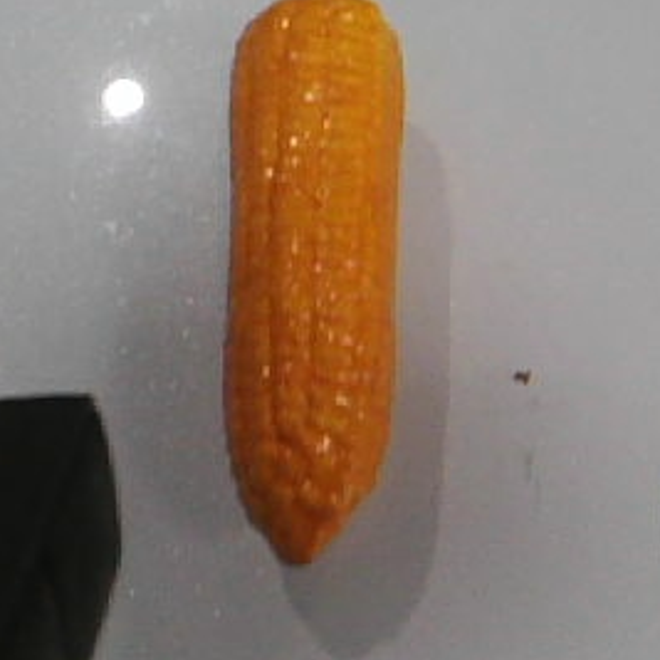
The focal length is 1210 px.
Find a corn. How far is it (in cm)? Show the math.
Pixel: (317, 65)
Endpoints: (230, 273), (393, 277)
Size in the image = √((393 − 230)² + (277 − 273)²) = 163 px
Physical size ≈ 3.8 cm
Distance from the camera = focal length × physical size ÷ size in the image = 1210 × 3.8 ÷ 163 = 28.2 cm
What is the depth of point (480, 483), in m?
0.294
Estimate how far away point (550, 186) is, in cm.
32.8
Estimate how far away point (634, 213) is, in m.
0.324
